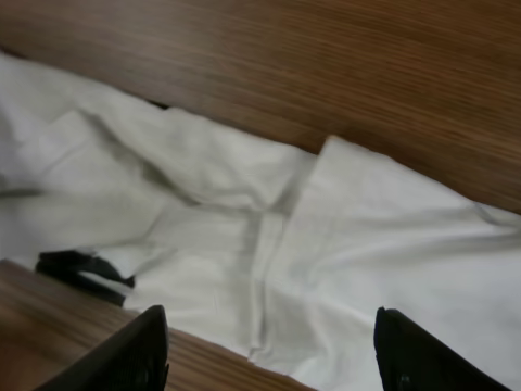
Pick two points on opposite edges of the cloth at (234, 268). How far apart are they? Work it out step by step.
Physical span ≈ 15.4 cm
Edges: (210, 340), (279, 143)
Span in the image = √((279 − 210)² + (340 − 143)²) = 209 px
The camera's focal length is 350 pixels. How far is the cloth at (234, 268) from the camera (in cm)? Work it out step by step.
Distance from the camera = focal length × physical span / span in the image = 350 × 15.4 / 209 = 25.8 cm
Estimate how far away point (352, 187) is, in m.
0.210
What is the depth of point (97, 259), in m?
0.260
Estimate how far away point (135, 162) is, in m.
0.230
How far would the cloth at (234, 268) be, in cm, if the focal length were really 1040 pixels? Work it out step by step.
Distance from the camera = focal length × physical span / span in the image = 1040 × 15.4 / 209 = 76.6 cm
